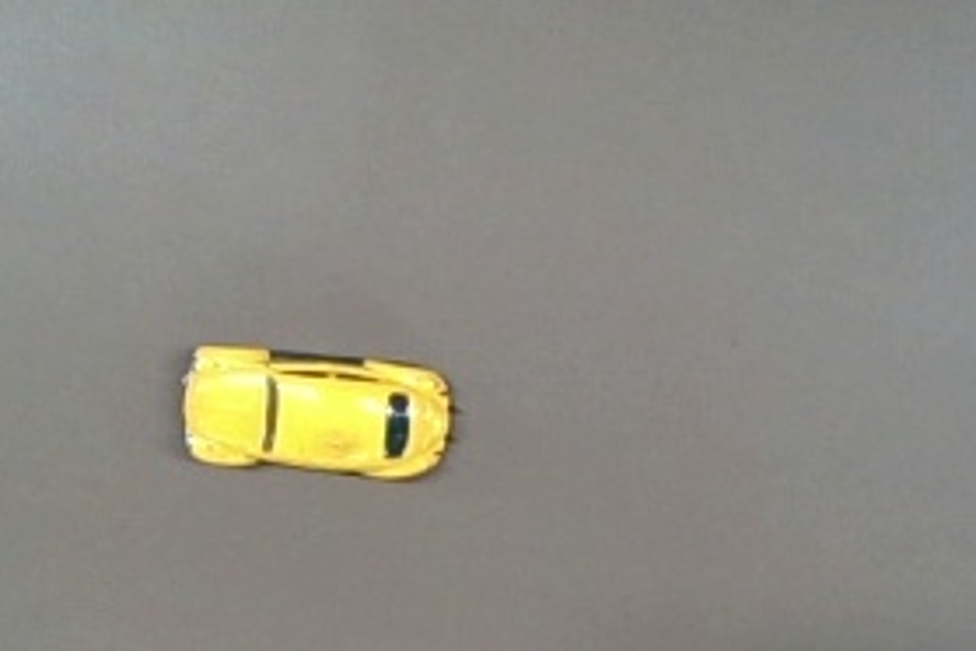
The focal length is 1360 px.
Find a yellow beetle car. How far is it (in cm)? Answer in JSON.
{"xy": [348, 414], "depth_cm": 52.5}
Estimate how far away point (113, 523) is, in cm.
57.3
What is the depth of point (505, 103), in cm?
54.3
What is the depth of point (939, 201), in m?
0.546
